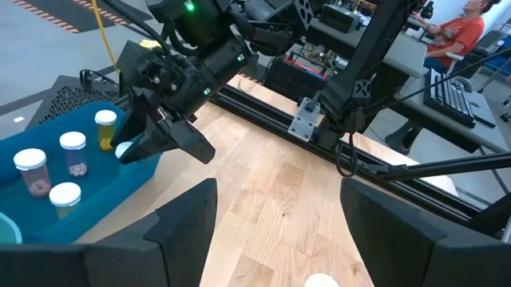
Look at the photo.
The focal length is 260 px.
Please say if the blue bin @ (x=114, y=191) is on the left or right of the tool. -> From what I can see, left.
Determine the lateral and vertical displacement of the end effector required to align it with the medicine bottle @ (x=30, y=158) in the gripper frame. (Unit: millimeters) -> The gripper should go 259 millimeters to the left and 53 millimeters down.
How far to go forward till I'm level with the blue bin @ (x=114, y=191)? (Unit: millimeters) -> The blue bin @ (x=114, y=191) is 169 millimeters ahead.
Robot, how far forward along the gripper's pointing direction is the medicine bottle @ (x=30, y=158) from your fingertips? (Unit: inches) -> Looks like 6.3 inches.
